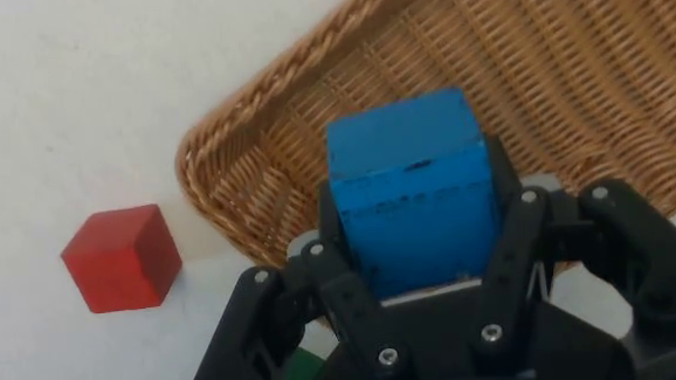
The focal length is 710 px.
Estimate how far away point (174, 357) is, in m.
0.552
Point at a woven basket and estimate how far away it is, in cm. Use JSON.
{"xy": [516, 99], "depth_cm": 39.0}
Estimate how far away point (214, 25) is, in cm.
39.7
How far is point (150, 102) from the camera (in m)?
0.428
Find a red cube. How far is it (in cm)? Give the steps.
Position in the image: (122, 260)
Edge pixels: (66, 269), (178, 251)
Size in the image = sqrt((178 - 66)^2 + (269 - 251)^2) = 113 px
True size: about 7.4 cm
Distance from the camera = focal length * true size / size in the image = 710 * 7.4 / 113 = 46.5 cm
